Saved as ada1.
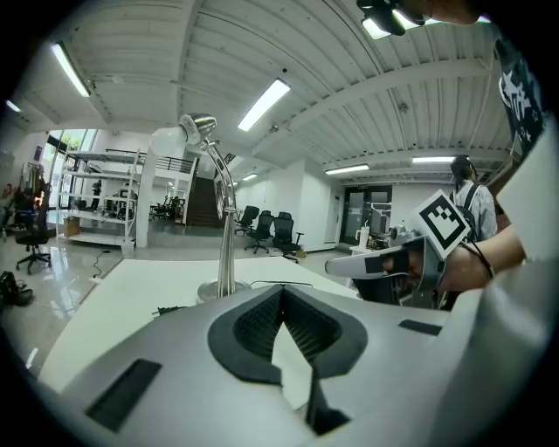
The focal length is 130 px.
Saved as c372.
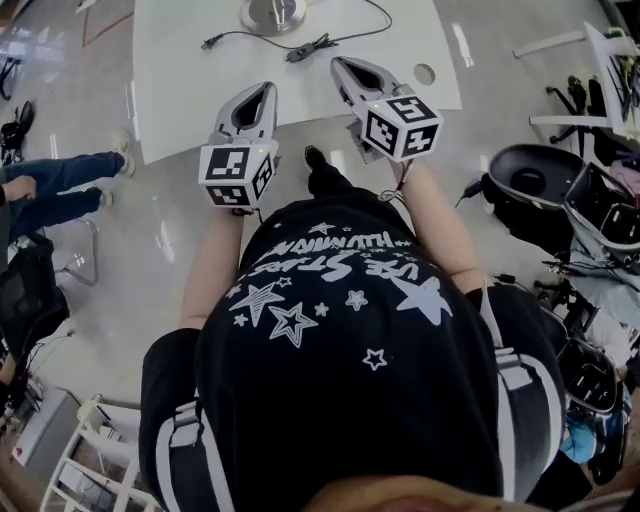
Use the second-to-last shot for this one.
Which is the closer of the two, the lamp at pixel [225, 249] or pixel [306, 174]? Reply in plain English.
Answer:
The lamp at pixel [225, 249] sits closer.
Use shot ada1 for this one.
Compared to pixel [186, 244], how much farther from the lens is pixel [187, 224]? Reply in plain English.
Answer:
The gap is 1.52 m.
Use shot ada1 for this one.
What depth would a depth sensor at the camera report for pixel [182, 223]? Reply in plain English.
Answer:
Somewhere near 4.14 m.
